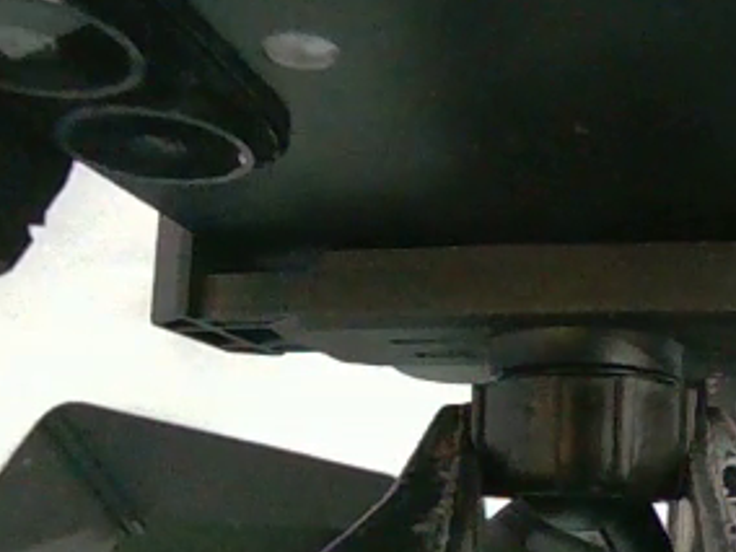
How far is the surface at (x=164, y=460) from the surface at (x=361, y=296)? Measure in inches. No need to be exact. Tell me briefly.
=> approx 12 in
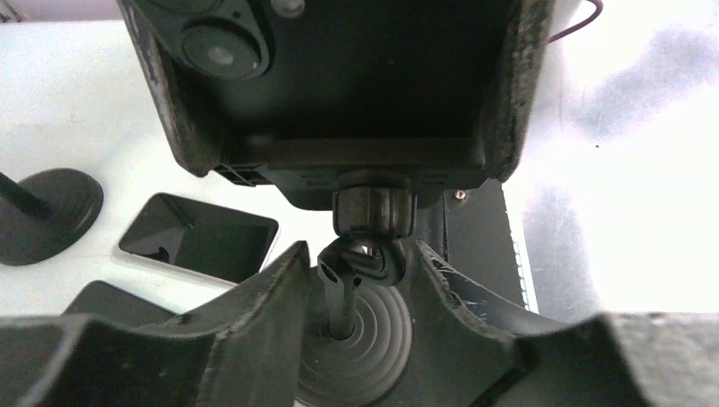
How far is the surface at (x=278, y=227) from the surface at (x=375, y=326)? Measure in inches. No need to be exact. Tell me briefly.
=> approx 5 in
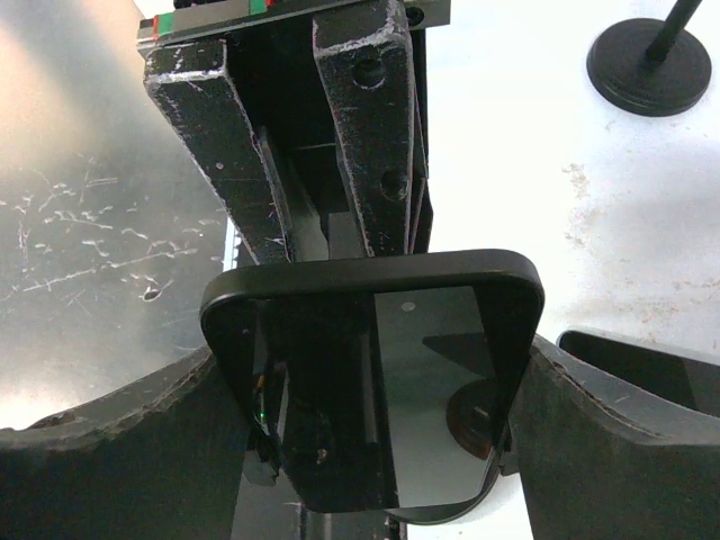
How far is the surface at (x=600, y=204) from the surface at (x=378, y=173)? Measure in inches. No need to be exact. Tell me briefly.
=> approx 13 in
